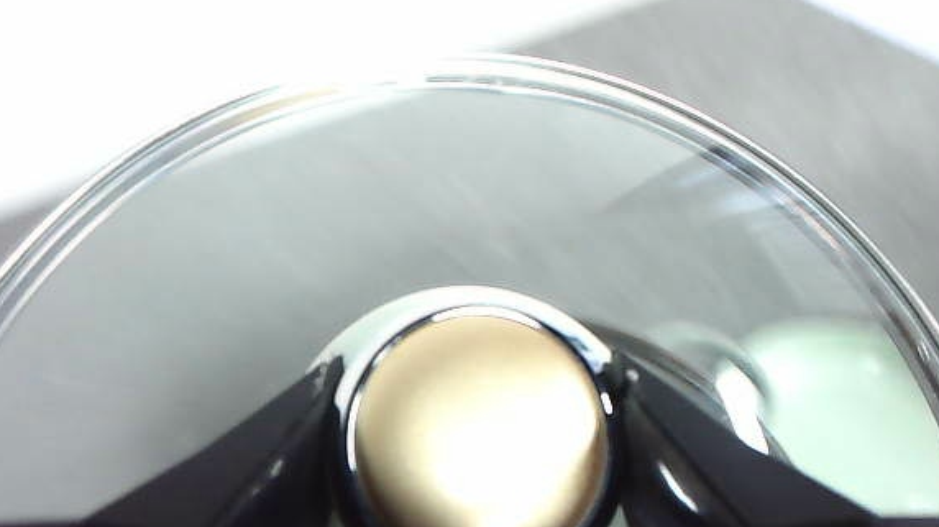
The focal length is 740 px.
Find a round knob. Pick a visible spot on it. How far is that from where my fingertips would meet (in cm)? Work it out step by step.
Where the fingertips would meet: pixel (474, 378), depth ≈ 13.3 cm
Round knob: pixel (483, 439), depth ≈ 10.0 cm
Ahead = object depth - fingertip depth = 10.0 - 13.3 = -3.3 cm
Right of the fingertips ≈ 0.1 cm
Down from the fingertips ≈ 0.2 cm
Distance = sqrt(ahead^2 + right^2 + down^2) = sqrt((-3.3)^2 + 0.1^2 + 0.2^2) = 3.3 cm
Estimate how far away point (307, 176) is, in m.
0.71
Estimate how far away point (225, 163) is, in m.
0.73
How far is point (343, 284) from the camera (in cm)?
60.5
